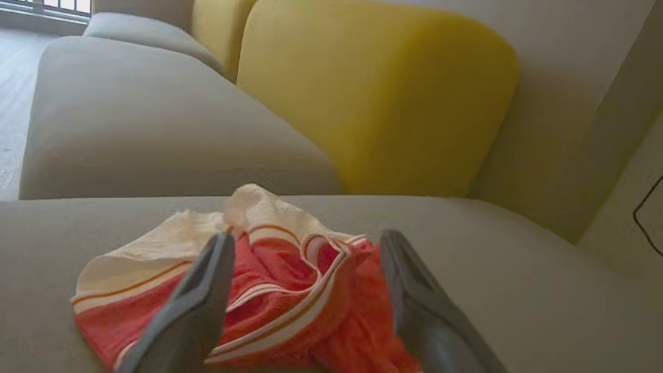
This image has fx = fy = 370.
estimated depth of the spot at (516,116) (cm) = 82.0
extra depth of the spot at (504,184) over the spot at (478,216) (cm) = 21.4
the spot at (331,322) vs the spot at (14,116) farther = spot at (14,116)
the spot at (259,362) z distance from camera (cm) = 24.0
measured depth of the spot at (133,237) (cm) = 32.1
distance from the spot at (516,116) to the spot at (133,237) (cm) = 78.5
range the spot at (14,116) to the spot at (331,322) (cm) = 157.4
